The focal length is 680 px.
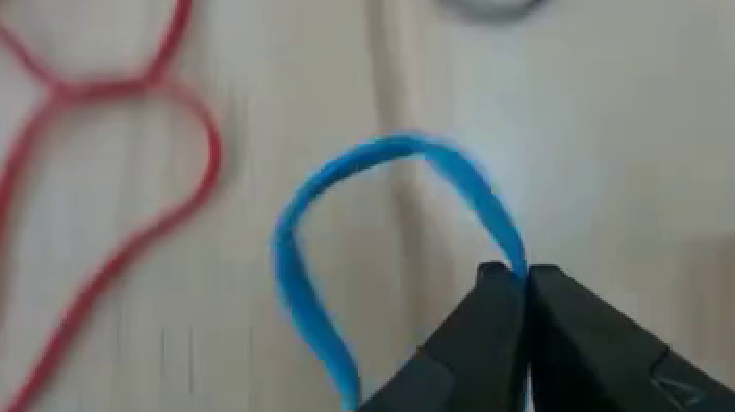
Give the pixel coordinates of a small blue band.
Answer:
(355,244)

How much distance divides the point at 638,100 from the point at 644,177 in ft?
0.058

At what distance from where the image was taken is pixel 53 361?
5.52 inches

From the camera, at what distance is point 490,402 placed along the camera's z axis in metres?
0.063

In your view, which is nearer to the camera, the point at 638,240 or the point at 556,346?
the point at 556,346

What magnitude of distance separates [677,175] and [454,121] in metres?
0.052

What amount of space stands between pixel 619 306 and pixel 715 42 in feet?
0.216

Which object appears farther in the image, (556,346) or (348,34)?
(348,34)

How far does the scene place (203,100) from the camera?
0.145 metres

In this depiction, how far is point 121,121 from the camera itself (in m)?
0.144

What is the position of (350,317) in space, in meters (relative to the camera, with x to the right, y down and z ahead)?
(-0.003, 0.023, 0.141)

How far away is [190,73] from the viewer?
0.145 meters

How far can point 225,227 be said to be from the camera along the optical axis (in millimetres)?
142

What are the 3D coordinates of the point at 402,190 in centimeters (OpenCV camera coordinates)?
(0.8, -0.3, 14.3)

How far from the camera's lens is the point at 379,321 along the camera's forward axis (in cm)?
14.1

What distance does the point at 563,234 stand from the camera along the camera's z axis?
0.467 feet

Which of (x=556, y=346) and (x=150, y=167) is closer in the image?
(x=556, y=346)
